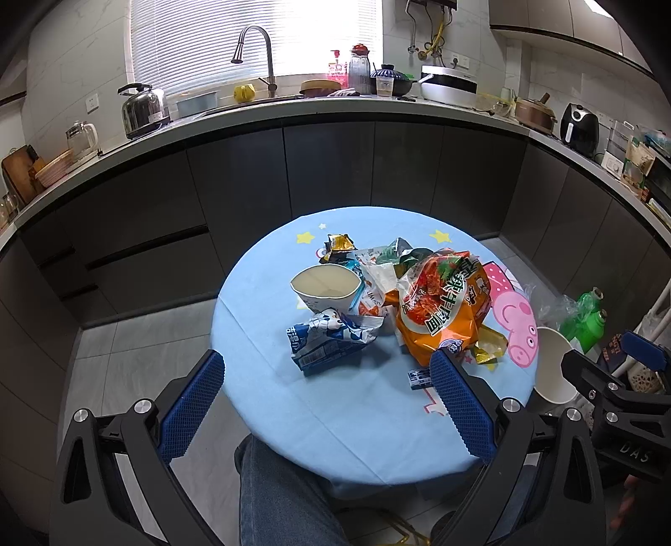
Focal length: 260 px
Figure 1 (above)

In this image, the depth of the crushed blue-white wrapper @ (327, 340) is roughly 303 millimeters.
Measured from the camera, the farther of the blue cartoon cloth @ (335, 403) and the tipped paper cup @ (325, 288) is the tipped paper cup.
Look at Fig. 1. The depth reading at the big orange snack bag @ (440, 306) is 300 millimeters.
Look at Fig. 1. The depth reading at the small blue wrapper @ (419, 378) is 290 millimeters.
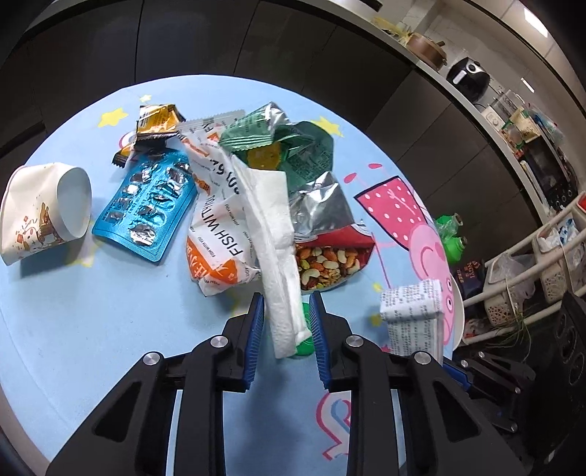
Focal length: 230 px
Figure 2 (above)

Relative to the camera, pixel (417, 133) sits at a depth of 1061 millimeters.
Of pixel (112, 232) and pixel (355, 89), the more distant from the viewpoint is pixel (355, 89).
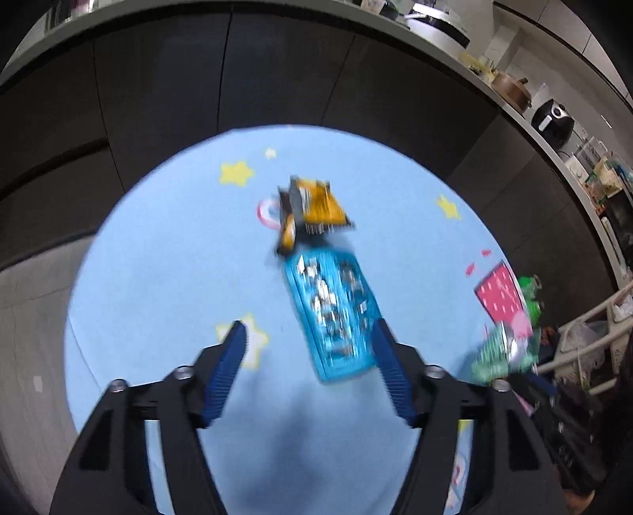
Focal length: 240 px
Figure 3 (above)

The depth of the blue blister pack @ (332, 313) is 174 millimeters.
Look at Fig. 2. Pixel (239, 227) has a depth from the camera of 130 millimeters.
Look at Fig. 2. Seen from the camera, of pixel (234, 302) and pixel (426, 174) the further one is pixel (426, 174).
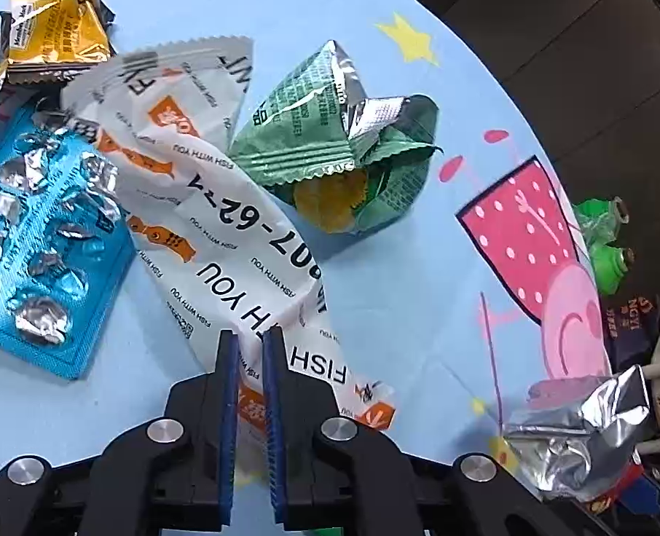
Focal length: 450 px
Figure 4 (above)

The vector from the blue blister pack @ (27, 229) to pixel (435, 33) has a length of 309 millimeters.
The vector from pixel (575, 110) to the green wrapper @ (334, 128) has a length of 1351 millimeters.
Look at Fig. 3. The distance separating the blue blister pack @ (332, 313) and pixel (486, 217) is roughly 1458 millimeters.
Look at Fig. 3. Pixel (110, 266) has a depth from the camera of 150 millimeters.
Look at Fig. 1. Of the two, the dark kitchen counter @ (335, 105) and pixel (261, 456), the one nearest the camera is pixel (261, 456).
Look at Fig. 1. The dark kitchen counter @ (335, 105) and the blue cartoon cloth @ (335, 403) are 876 millimeters apart.
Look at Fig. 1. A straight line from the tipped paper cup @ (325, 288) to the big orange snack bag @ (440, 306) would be 151 millimeters long.
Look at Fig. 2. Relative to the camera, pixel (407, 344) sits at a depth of 129 millimeters.
